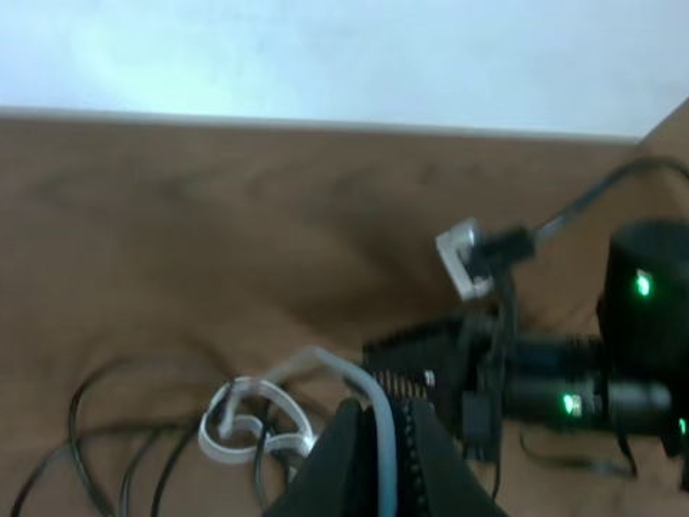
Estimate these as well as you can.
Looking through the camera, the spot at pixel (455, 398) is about 255 mm away.
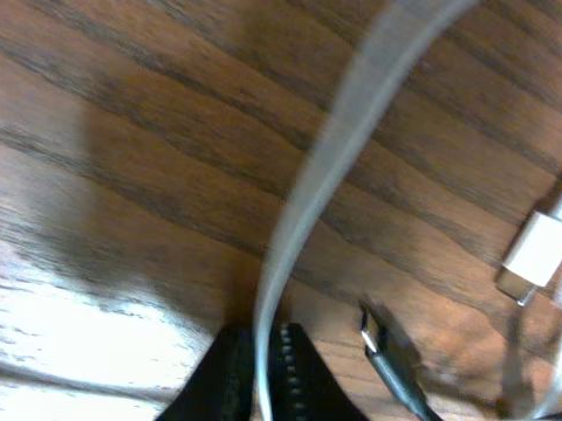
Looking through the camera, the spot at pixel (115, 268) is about 81 mm away.
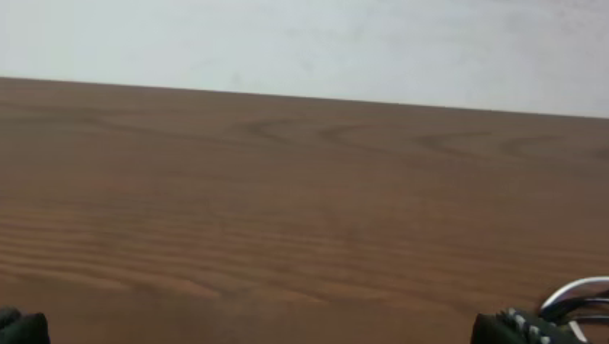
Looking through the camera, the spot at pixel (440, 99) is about 633 mm away.
